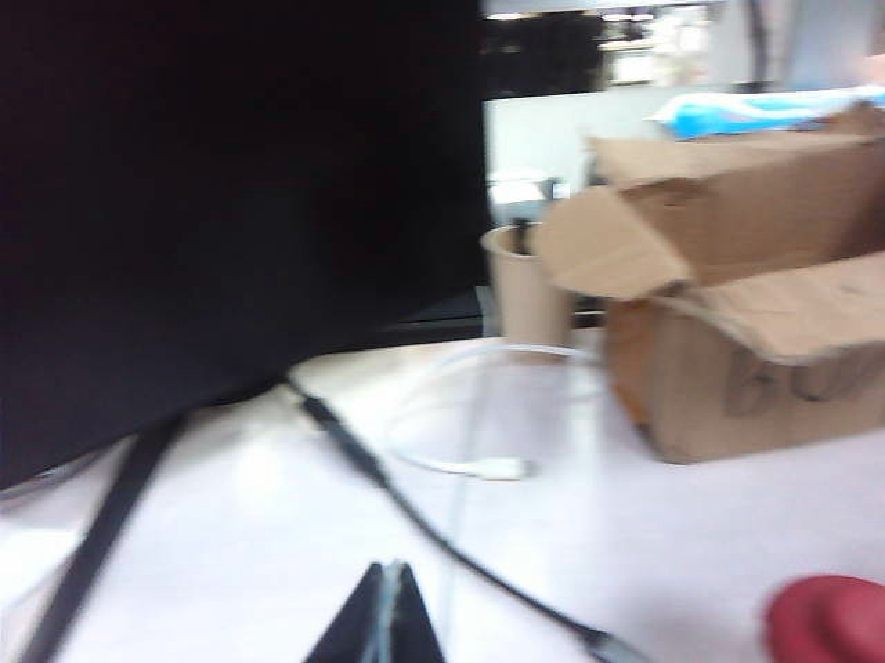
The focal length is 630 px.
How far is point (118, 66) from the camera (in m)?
0.282
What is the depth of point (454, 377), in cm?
47.5
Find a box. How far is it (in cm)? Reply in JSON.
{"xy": [733, 249], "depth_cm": 40.7}
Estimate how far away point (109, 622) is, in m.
0.297
